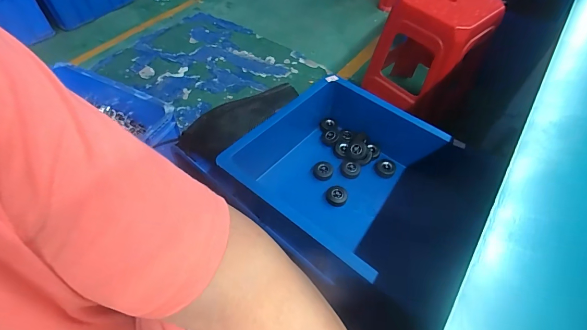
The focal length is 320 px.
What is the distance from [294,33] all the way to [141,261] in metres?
1.96

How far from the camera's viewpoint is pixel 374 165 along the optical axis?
0.64m

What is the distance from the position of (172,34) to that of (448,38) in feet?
5.13

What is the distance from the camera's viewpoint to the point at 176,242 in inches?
6.62

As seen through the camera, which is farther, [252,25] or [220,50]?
[252,25]

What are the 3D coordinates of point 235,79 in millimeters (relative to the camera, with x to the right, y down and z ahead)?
(-287, -420, 1573)

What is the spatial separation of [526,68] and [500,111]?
7.61 inches

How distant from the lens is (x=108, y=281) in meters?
0.16

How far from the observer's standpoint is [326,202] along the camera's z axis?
0.60m

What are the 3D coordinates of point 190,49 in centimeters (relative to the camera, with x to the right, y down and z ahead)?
(-59.9, -66.8, 184.6)

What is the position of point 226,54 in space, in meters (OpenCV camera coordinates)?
(-0.366, -0.603, 1.745)

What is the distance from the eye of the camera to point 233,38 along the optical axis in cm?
187.8

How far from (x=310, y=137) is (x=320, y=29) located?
56.73 inches

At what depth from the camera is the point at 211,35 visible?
1904 millimetres

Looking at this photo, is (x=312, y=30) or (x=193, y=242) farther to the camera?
(x=312, y=30)

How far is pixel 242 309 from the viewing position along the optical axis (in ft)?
0.61

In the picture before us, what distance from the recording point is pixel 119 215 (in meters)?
0.15

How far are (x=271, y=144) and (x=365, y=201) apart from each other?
0.752 feet

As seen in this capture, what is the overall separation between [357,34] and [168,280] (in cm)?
196.3

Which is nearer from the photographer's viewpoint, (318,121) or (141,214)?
(141,214)

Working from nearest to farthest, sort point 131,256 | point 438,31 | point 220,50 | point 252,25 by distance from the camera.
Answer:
point 131,256 < point 438,31 < point 220,50 < point 252,25

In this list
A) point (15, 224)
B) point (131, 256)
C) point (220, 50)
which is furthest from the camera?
point (220, 50)

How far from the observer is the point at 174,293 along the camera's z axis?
174 mm
